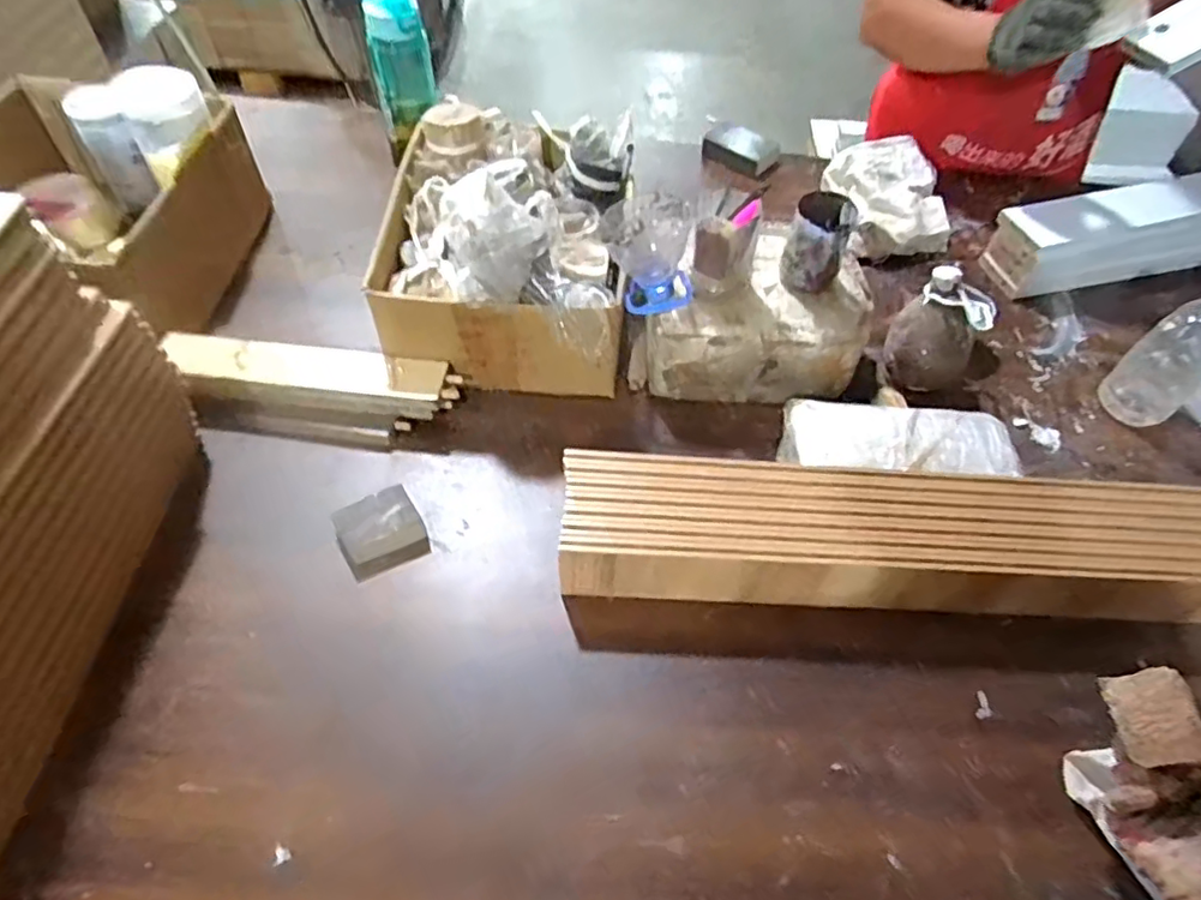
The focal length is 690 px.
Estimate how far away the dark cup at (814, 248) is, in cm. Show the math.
Edge pixels: (833, 191), (801, 294)
Physical size ~ 11.3 cm
Apparent size = sqrt((833 - 801)**2 + (294 - 191)**2) = 108 px
Distance = focal length * physical size / apparent size = 690 * 11.3 / 108 = 72.2 cm
